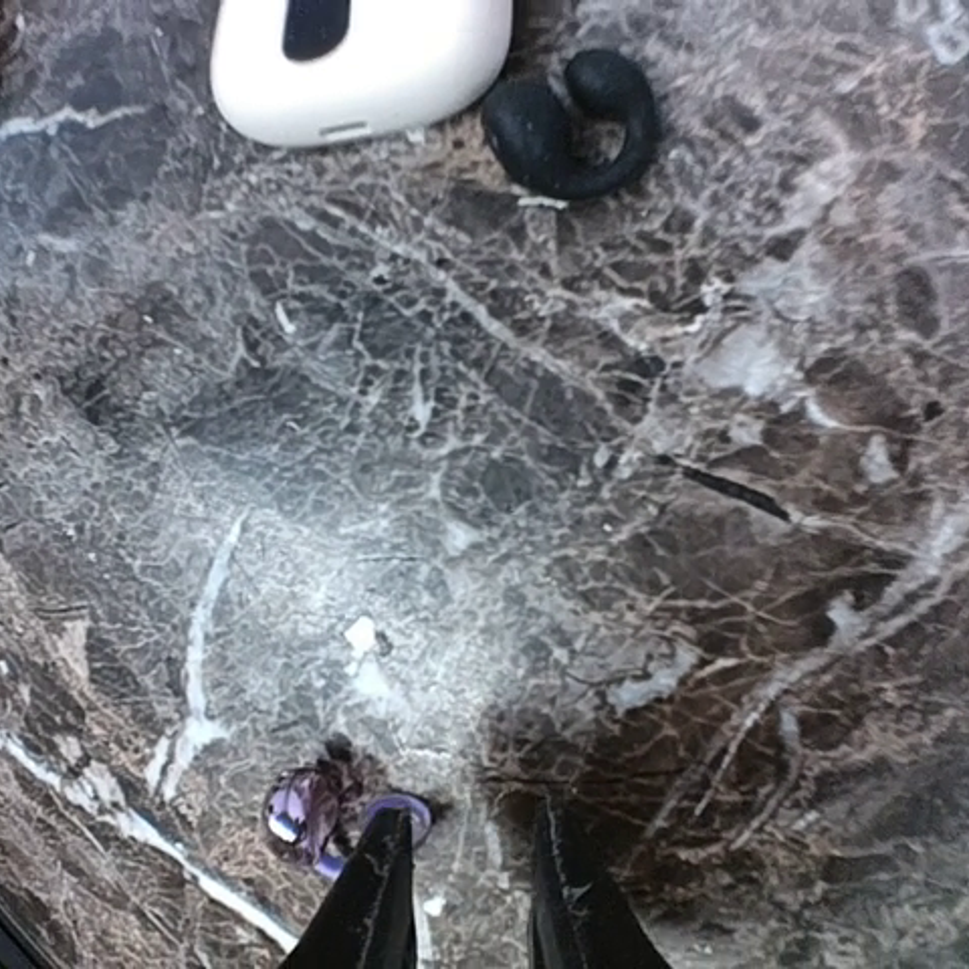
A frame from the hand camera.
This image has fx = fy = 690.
1. Work out how far the gripper fingertips are from the white case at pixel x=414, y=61. (Unit: mm) Format: JSON
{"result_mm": 114}
2. Distance from the jaw tips to the tiny dark earbud at pixel x=525, y=120 along the approach axis in mm? Format: JSON
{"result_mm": 39}
3. In image space from the wrist cam, does the gripper go up or down toward the tiny dark earbud at pixel x=525, y=120? Format: JSON
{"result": "up"}
4. Need the left-right offset of the tiny dark earbud at pixel x=525, y=120 wrt the fingertips. (Unit: mm) Format: JSON Count left as positive.
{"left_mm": -7}
